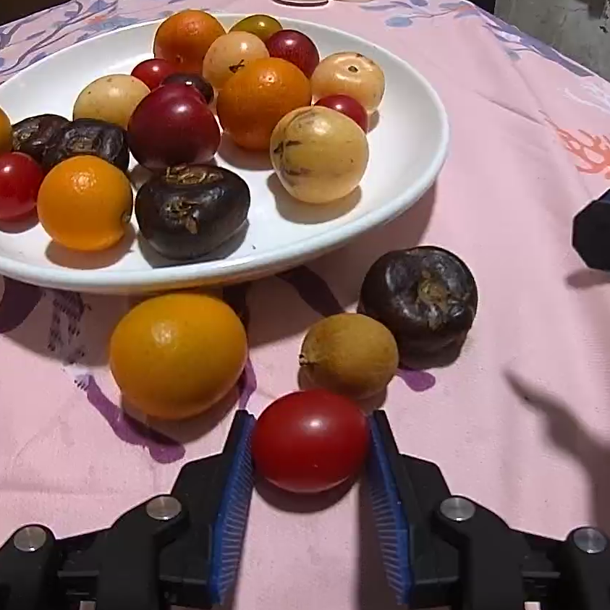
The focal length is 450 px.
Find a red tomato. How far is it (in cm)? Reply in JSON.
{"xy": [312, 438], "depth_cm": 10.6}
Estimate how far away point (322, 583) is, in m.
0.104
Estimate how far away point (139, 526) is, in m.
0.071
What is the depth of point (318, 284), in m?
0.164
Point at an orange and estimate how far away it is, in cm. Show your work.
Pixel: (179, 346)
Endpoints: (155, 297), (203, 411)
Span in pixels = √((203 − 155)² + (411 − 297)²) = 124 px
Actual span ≈ 3.4 cm
Depth = focal length × actual span ÷ span in pixels = 450 × 3.4 ÷ 124 = 12.3 cm
